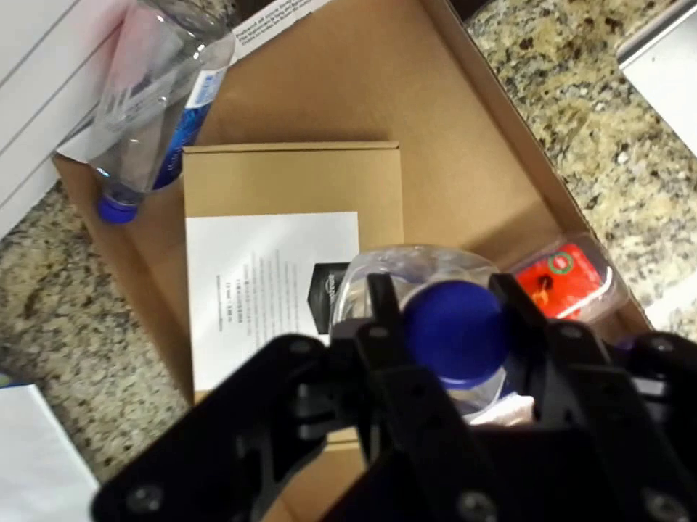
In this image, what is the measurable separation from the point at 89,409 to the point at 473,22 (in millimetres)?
470

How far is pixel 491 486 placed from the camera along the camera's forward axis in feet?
0.237

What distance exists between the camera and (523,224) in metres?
0.420

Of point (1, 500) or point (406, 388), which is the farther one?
point (1, 500)

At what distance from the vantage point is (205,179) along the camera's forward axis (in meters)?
0.396

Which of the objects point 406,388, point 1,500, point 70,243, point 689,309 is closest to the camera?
point 406,388

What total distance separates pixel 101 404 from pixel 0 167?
218mm

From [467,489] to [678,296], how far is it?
41.4 centimetres

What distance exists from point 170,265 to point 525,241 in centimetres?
29.6

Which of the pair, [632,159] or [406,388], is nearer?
[406,388]

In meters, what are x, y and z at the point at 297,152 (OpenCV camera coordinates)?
(-0.039, -0.082, 0.402)

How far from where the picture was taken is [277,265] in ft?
1.329

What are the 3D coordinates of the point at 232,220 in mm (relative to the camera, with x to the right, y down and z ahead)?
(-87, -31, 400)

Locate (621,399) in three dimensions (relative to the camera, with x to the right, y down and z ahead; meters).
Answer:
(0.049, 0.025, 0.095)

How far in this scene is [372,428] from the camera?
109 millimetres

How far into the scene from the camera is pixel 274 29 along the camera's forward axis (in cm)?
43.0

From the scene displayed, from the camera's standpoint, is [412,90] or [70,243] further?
[70,243]

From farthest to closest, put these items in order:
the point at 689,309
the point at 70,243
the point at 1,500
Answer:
the point at 70,243, the point at 689,309, the point at 1,500

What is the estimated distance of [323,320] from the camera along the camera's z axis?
40.9cm

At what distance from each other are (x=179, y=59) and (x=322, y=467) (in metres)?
0.337

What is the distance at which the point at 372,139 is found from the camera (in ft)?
1.425

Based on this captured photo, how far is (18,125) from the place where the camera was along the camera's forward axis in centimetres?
38.7

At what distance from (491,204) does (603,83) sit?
12.7cm
